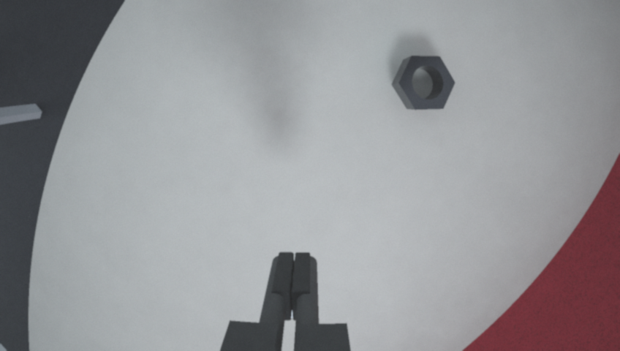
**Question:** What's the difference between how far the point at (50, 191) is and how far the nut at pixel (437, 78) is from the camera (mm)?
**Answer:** 41 mm.

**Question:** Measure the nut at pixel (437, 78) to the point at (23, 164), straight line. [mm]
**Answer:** 2042 mm.

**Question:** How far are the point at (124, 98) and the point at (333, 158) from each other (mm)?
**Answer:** 186 mm.

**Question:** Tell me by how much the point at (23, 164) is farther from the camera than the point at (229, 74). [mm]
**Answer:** 941 mm.

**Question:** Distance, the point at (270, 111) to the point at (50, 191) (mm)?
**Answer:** 268 mm.

